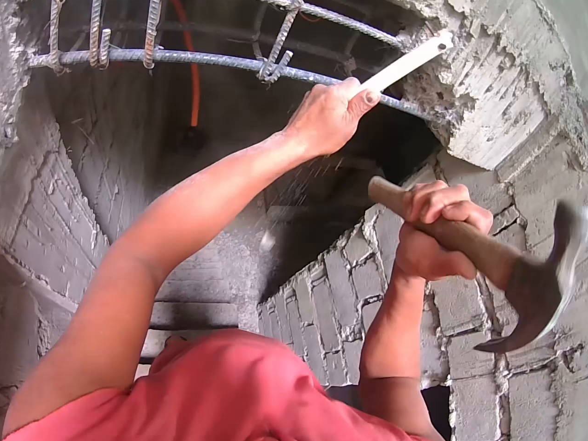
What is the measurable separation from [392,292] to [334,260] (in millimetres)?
1149

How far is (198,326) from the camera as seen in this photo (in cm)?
161.1

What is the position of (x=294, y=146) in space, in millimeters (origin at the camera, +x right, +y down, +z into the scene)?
(2, -87, 330)

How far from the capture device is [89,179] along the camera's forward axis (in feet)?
2.40

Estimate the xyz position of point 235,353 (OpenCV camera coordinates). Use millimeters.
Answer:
(-67, 165, 317)

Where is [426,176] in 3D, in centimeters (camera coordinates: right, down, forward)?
(46.2, -14.8, 89.8)

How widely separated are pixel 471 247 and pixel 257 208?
3.08 m

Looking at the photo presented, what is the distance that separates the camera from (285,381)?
0.31 meters

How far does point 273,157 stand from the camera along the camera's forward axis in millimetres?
322

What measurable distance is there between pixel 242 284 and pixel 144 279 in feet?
8.62

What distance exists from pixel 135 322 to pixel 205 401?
0.10 metres

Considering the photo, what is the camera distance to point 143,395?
0.527 feet

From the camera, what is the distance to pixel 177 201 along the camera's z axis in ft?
0.96

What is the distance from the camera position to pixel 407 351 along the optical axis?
13.67 inches

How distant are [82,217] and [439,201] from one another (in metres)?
0.77

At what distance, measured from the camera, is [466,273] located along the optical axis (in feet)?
0.65

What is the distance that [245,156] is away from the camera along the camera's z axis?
1.060ft
